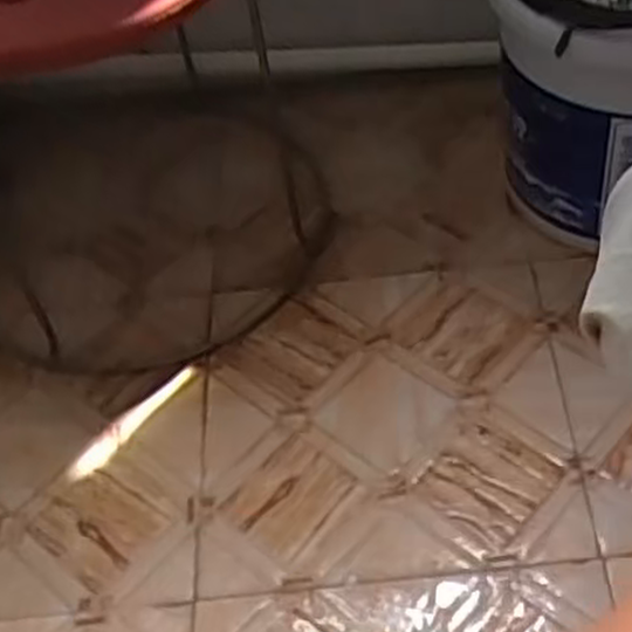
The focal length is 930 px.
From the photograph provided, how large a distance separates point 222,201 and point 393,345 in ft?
1.034

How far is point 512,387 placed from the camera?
30.01 inches

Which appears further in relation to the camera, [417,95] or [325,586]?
[417,95]

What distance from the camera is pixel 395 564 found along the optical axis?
67.9 centimetres

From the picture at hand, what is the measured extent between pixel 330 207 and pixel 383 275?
96 millimetres

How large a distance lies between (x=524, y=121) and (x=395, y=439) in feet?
0.955

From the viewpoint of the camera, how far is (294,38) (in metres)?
0.986

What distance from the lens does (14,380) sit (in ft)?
2.670

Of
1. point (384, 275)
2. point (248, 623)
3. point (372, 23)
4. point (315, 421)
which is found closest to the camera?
point (248, 623)

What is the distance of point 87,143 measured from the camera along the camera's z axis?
0.982m

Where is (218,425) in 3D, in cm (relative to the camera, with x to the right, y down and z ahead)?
(-7.9, 9.0, 77.1)

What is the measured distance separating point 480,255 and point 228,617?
1.287ft

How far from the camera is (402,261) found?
0.864 m

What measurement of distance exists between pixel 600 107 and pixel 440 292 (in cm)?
21.6

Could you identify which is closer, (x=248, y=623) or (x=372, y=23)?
(x=248, y=623)

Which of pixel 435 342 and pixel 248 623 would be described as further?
pixel 435 342

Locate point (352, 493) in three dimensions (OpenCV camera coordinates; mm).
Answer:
(29, 138, 721)

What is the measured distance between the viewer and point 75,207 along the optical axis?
100.7cm

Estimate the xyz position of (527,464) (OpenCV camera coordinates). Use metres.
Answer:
(0.166, 0.116, 0.718)

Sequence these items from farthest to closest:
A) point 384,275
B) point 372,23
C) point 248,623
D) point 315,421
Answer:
1. point 372,23
2. point 384,275
3. point 315,421
4. point 248,623

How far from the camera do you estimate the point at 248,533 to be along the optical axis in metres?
0.713

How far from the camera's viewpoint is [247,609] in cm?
67.4

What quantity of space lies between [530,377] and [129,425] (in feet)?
1.094
